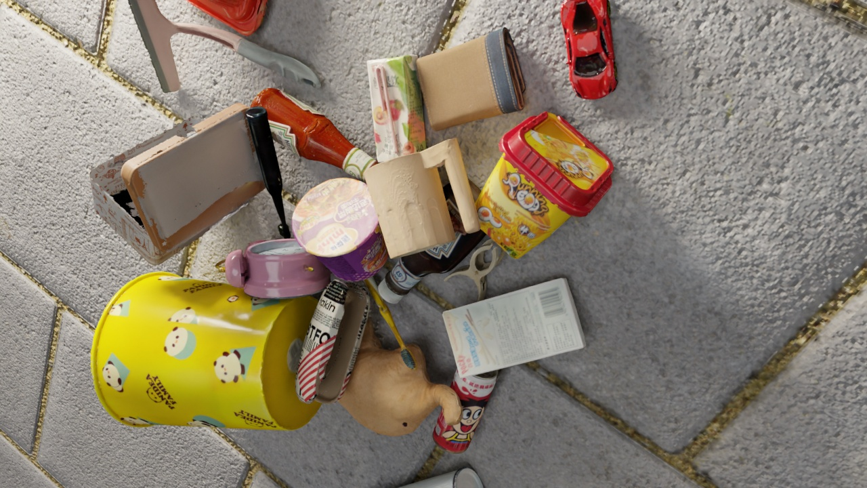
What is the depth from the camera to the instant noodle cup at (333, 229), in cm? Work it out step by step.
Edge pixels: (323, 181), (358, 281)
Physical size parallel to the image plane ~ 13.3 cm
Size in the image = sqrt((358 - 323)**2 + (281 - 181)**2) = 106 px
Focal length ~ 620 px
Depth = focal length * physical size / size in the image = 620 * 13.3 / 106 = 77.8 cm
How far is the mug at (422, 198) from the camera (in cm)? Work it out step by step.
Edge pixels: (376, 213), (469, 183)
Physical size parallel to the image plane ~ 11.0 cm
Size in the image = sqrt((469 - 376)**2 + (213 - 183)**2) = 98 px
Depth = focal length * physical size / size in the image = 620 * 11.0 / 98 = 69.6 cm
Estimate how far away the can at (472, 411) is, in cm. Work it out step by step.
Edge pixels: (481, 373), (451, 452)
Physical size parallel to the image plane ~ 11.2 cm
Size in the image = sqrt((481 - 451)**2 + (452 - 373)**2) = 85 px
Depth = focal length * physical size / size in the image = 620 * 11.2 / 85 = 81.7 cm
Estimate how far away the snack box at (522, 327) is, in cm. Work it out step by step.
Edge pixels: (451, 347), (577, 312)
Physical size parallel to the image plane ~ 15.7 cm
Size in the image = sqrt((577 - 451)**2 + (347 - 312)**2) = 131 px
Depth = focal length * physical size / size in the image = 620 * 15.7 / 131 = 74.3 cm
